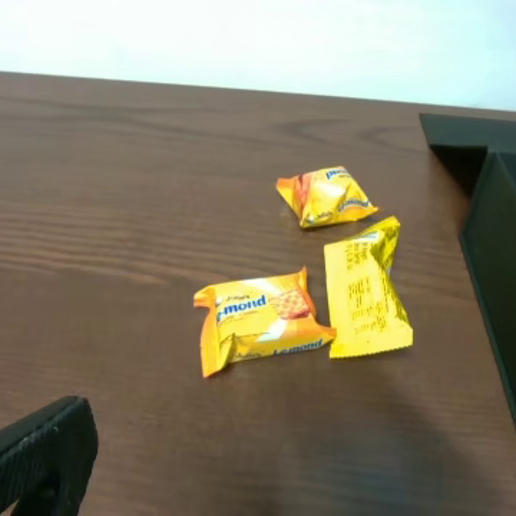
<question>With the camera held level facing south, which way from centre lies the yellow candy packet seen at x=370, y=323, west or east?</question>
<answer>west</answer>
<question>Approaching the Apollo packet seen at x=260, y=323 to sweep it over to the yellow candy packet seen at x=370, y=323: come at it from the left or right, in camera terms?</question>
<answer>left</answer>
